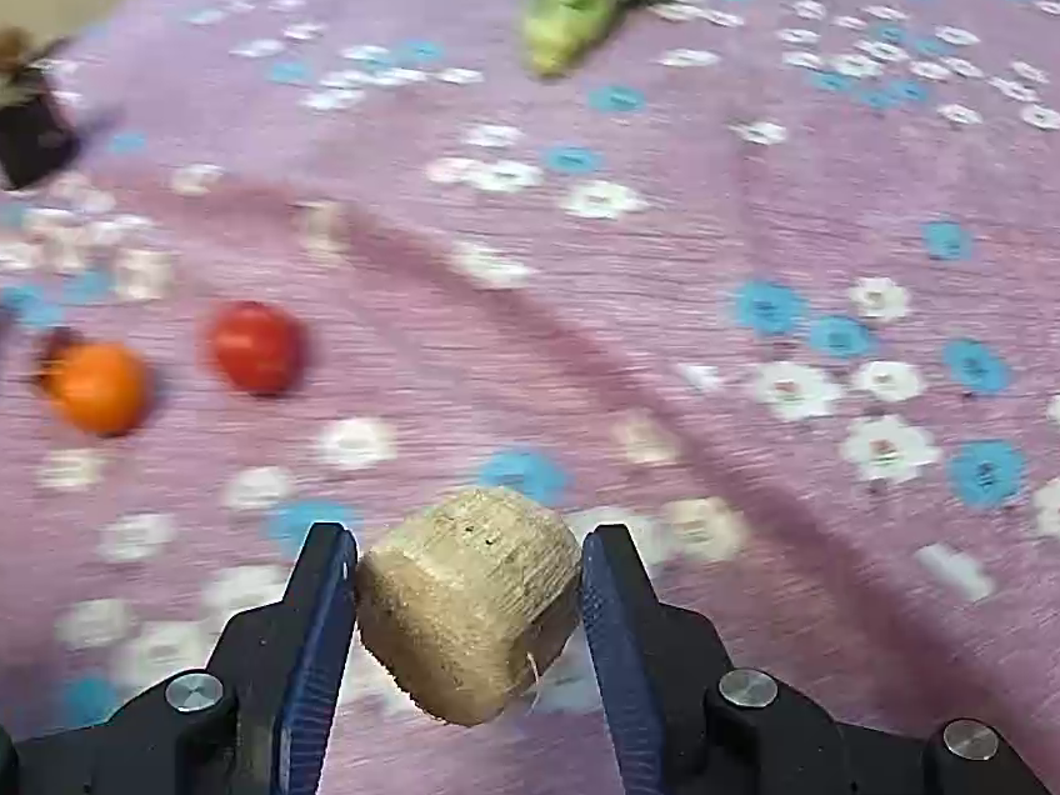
how far between the tomato located at x=253, y=340 and the beige chunk located at x=468, y=606
Answer in a sentence. Between the tomato located at x=253, y=340 and the beige chunk located at x=468, y=606, the distance is 5.7 inches.
gripper aperture needed for the beige chunk located at x=468, y=606? Answer in a sentence. The width across the beige chunk located at x=468, y=606 works out to 1.5 inches.
To pick up the tomato located at x=253, y=340, how wide is it across? Tell me briefly. The tomato located at x=253, y=340 is roughly 1.2 inches across.
